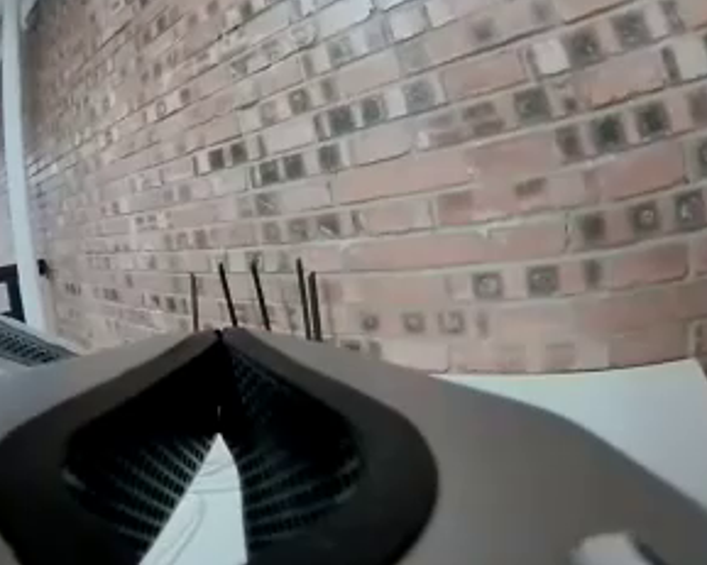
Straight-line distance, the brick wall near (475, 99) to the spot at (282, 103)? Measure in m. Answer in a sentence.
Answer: The spot at (282, 103) lies at a distance from the brick wall near (475, 99) of about 0.35 meters.
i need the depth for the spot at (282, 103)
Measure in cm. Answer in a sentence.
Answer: The z-distance from the camera to the spot at (282, 103) is 65 centimeters.
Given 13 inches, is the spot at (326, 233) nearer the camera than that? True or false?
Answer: false
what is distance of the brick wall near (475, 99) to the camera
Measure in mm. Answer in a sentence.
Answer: The brick wall near (475, 99) appears at a camera distance of 516 millimeters.
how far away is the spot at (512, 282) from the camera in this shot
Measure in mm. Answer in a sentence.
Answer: From the viewpoint of this photo, the spot at (512, 282) is 585 millimeters away.
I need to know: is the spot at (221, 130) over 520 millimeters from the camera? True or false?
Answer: true
